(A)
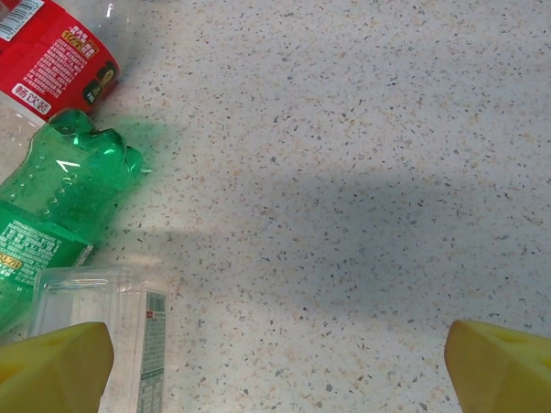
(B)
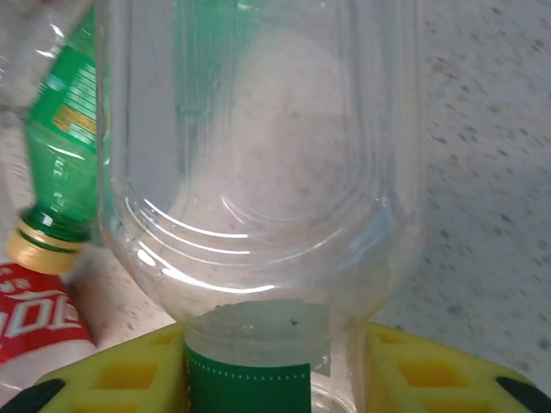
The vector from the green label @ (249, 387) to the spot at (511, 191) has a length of 4.7 inches.
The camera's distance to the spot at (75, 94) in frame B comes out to 5.3 inches.
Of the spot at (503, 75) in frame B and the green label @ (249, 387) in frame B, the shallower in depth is the green label @ (249, 387) in frame B.
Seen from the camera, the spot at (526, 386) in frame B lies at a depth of 2.4 inches.
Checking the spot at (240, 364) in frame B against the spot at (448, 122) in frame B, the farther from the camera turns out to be the spot at (448, 122) in frame B.
